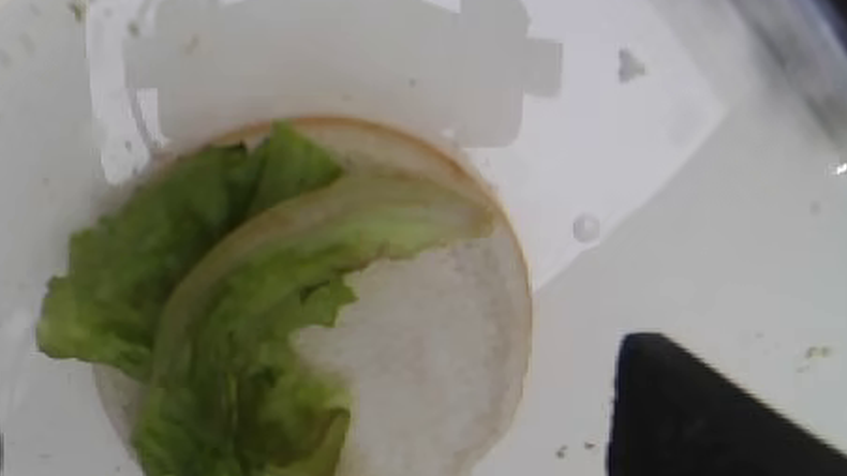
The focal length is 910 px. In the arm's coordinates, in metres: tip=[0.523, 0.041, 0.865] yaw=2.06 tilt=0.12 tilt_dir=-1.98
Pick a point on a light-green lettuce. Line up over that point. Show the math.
Light-green lettuce: at (235, 349)
Spot straight below the gripper: (323, 254)
Offset right in the picture ≈ -0.016 m
Offset up in the picture ≈ -0.020 m
Picture right, in the arm's axes = (cos(yaw), sin(yaw)) = (cos(2.06), sin(2.06)) = (-0.470, 0.883)
Picture up, in the arm's axes = (-sin(yaw), cos(yaw)) = (-0.883, -0.470)
Move = offset right × picture right + offset up × picture up = -0.016 × (-0.470, 0.883) + (-0.020) × (-0.883, -0.470) = (0.025, -0.005) m
Target = tip + move = (0.523, 0.041) + (0.025, -0.005) = (0.548, 0.036) m
Length of the move = √(0.025² + (-0.005)²) = 0.025 m
Lined up already (within 0.02 m)? 0.025 ≥ 0.02, so no
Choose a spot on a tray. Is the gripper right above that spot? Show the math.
Tray: at (675, 272)
Spot straight below the gripper: (323, 254)
Offset right in the picture ≈ 0.076 m
Offset up in the picture ≈ -0.017 m
Picture right, in the arm's axes = (cos(yaw), sin(yaw)) = (cos(2.06), sin(2.06)) = (-0.470, 0.883)
Picture up, in the arm's axes = (-sin(yaw), cos(yaw)) = (-0.883, -0.470)
Move = offset right × picture right + offset up × picture up = 0.076 × (-0.470, 0.883) + (-0.017) × (-0.883, -0.470) = (-0.021, 0.075) m
Target = tip + move = (0.523, 0.041) + (-0.021, 0.075) = (0.502, 0.116) m
Length of the move = √((-0.021)² + 0.075²) = 0.078 m
Lined up (within 0.02 m)? 0.078 ≥ 0.02, so no
